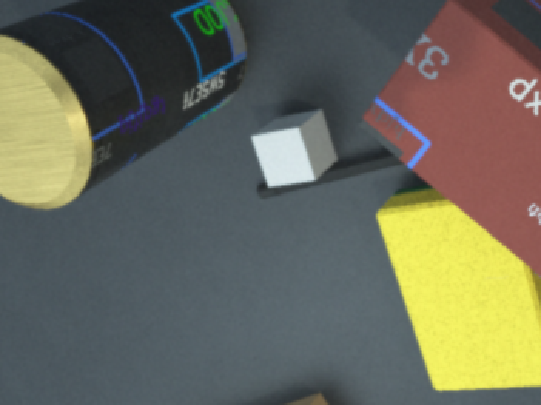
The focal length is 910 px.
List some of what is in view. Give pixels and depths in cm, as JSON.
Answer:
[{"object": "pencil", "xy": [335, 173], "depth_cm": 41.6}, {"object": "sponge", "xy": [470, 297], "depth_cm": 38.7}, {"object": "cube", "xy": [295, 148], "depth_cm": 40.0}, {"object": "can", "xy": [91, 85], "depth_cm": 32.8}]

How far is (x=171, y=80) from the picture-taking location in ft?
1.199

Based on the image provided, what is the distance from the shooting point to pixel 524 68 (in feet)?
0.902

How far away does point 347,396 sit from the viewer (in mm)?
478

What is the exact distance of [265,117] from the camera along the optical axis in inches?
16.93

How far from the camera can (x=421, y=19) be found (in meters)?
0.374

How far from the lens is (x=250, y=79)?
0.425m

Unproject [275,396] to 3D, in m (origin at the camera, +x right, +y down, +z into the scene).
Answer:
(0.003, 0.109, 0.503)

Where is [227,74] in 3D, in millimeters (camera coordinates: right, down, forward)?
(-18, -56, 404)

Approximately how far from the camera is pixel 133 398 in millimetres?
559

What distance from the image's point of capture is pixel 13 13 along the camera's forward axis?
18.71 inches
